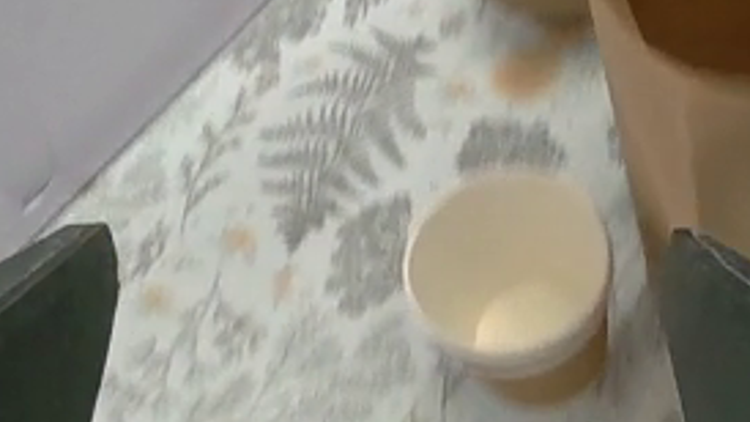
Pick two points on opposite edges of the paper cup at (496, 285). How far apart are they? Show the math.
Physical span ≈ 8.3 cm
Endpoints: (405, 280), (605, 293)
Span in pixels = √((605 − 405)² + (293 − 280)²) = 200 px
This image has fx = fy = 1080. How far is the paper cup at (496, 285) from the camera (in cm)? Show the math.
Depth = focal length × physical span ÷ span in pixels = 1080 × 8.3 ÷ 200 = 44.8 cm
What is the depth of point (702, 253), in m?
0.133
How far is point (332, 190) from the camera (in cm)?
62.0
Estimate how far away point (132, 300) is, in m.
0.616
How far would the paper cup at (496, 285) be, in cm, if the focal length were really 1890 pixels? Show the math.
Depth = focal length × physical span ÷ span in pixels = 1890 × 8.3 ÷ 200 = 78.4 cm
